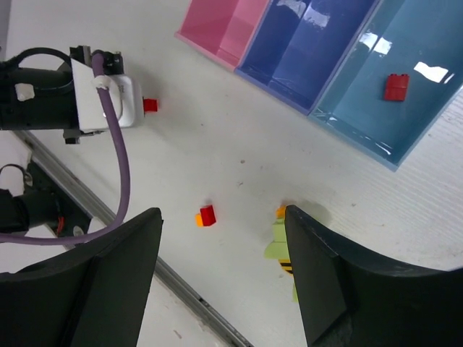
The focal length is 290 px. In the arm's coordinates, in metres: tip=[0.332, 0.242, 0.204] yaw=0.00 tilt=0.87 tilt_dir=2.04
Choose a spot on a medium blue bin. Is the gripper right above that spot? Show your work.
Medium blue bin: pixel (304, 37)
Spot straight below the gripper: (309, 174)
Gap right in the picture ≈ -0.003 m
Gap up in the picture ≈ 0.135 m
Picture right, in the arm's axes = (cos(yaw), sin(yaw)) = (cos(0.00), sin(0.00)) = (1.000, 0.000)
Picture up, in the arm's axes = (-sin(yaw), cos(yaw)) = (0.000, 1.000)
Move = gap right · picture right + gap up · picture up = -0.003 · (1.000, 0.000) + 0.135 · (0.000, 1.000) = (-0.003, 0.135) m
Goal = tip + move = (0.332, 0.242) + (-0.003, 0.135) = (0.329, 0.377) m
Length of the move = √((-0.003)² + 0.135²) = 0.135 m
Lined up (within 0.02 m)? 0.135 ≥ 0.02, so no
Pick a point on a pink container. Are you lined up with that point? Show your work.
Pink container: pixel (219, 27)
Spot straight below the gripper: (309, 174)
Gap right in the picture ≈ -0.090 m
Gap up in the picture ≈ 0.157 m
Picture right, in the arm's axes = (cos(yaw), sin(yaw)) = (cos(0.00), sin(0.00)) = (1.000, 0.000)
Picture up, in the arm's axes = (-sin(yaw), cos(yaw)) = (0.000, 1.000)
Move = gap right · picture right + gap up · picture up = -0.090 · (1.000, 0.000) + 0.157 · (0.000, 1.000) = (-0.090, 0.157) m
Goal = tip + move = (0.332, 0.242) + (-0.090, 0.157) = (0.242, 0.399) m
Length of the move = √((-0.090)² + 0.157²) = 0.181 m
Lined up (within 0.02 m)? 0.181 ≥ 0.02, so no
